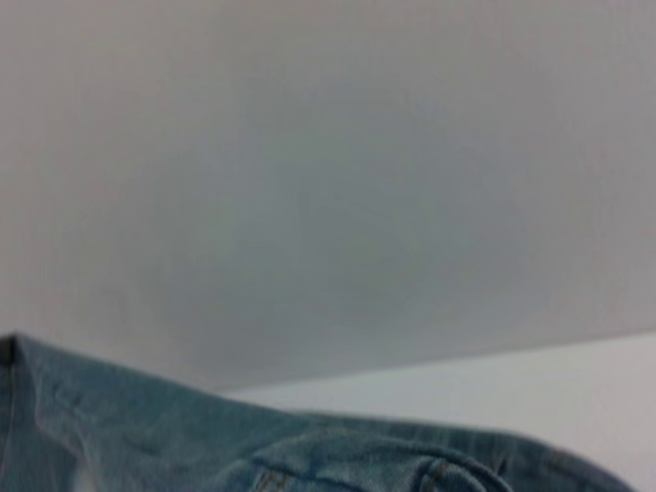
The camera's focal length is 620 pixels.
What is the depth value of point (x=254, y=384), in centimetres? 65.9 centimetres from the camera.
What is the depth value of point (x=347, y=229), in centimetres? 48.5 centimetres from the camera.
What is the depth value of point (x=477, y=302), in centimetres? 47.2 centimetres from the camera.
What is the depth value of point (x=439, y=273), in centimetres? 47.1 centimetres from the camera.
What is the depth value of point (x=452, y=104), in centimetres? 38.5 centimetres from the camera.
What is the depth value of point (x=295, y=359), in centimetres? 60.9 centimetres from the camera.
